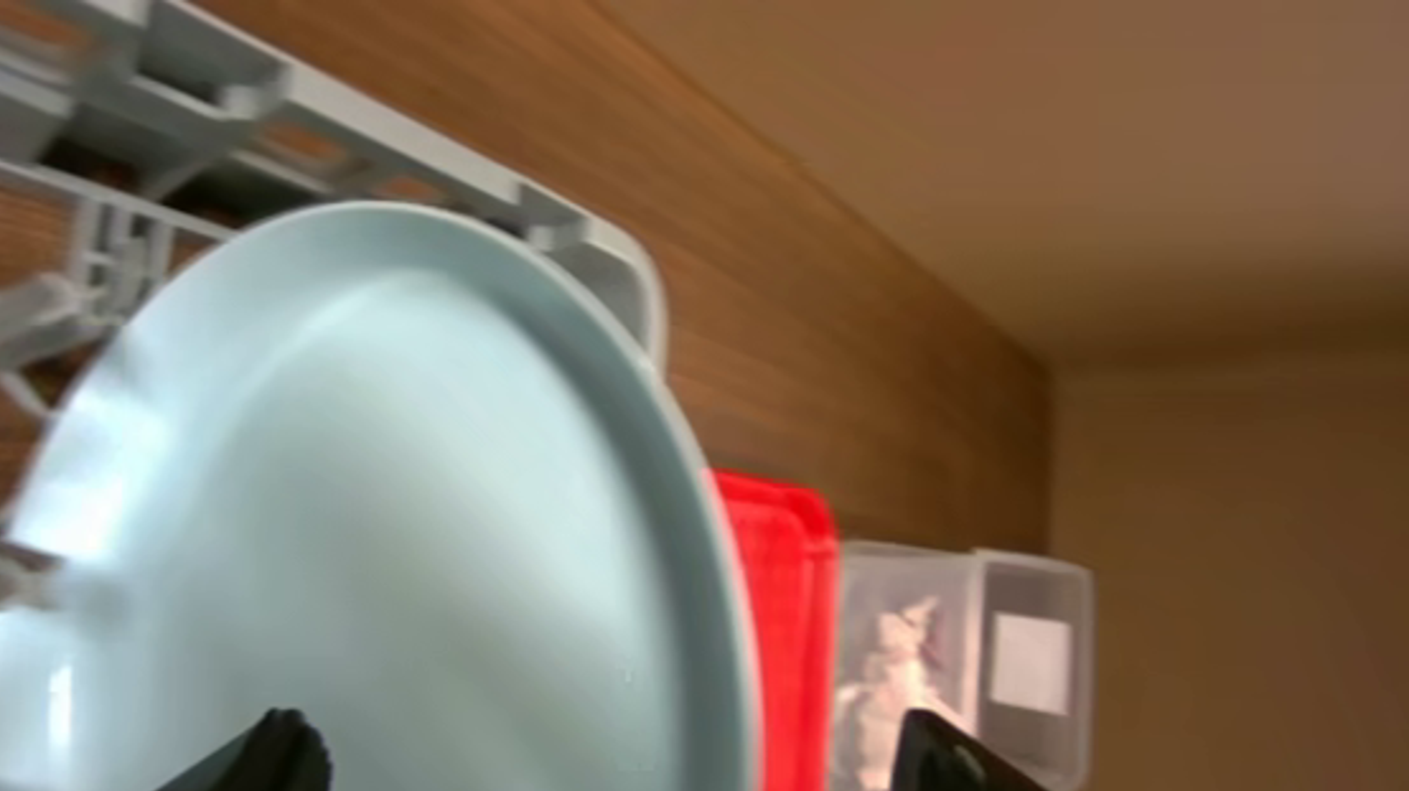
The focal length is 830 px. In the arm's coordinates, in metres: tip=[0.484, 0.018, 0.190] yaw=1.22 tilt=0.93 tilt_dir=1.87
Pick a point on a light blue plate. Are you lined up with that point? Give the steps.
Light blue plate: pixel (382, 560)
Going straight down, the gripper lands at: (168, 622)
Offset right in the picture ≈ 0.017 m
Offset up in the picture ≈ 0.017 m
Picture right, in the arm's axes = (cos(yaw), sin(yaw)) = (cos(1.22), sin(1.22)) = (0.344, 0.939)
Picture up, in the arm's axes = (-sin(yaw), cos(yaw)) = (-0.939, 0.344)
Move = offset right · picture right + offset up · picture up = 0.017 · (0.344, 0.939) + 0.017 · (-0.939, 0.344) = (-0.010, 0.022) m
Target = tip + move = (0.484, 0.018) + (-0.010, 0.022) = (0.474, 0.040) m
Distance to move = √((-0.010)² + 0.022²) = 0.024 m
Lined up (within 0.02 m)? 0.024 ≥ 0.02, so no
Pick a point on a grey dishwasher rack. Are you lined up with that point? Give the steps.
Grey dishwasher rack: pixel (179, 128)
Going straight down, the gripper lands at: (168, 622)
Offset right in the picture ≈ -0.001 m
Offset up in the picture ≈ 0.114 m
Picture right, in the arm's axes = (cos(yaw), sin(yaw)) = (cos(1.22), sin(1.22)) = (0.344, 0.939)
Picture up, in the arm's axes = (-sin(yaw), cos(yaw)) = (-0.939, 0.344)
Move = offset right · picture right + offset up · picture up = -0.001 · (0.344, 0.939) + 0.114 · (-0.939, 0.344) = (-0.107, 0.038) m
Target = tip + move = (0.484, 0.018) + (-0.107, 0.038) = (0.377, 0.056) m
Distance to move = √((-0.107)² + 0.038²) = 0.114 m
Lined up (within 0.02 m)? 0.114 ≥ 0.02, so no
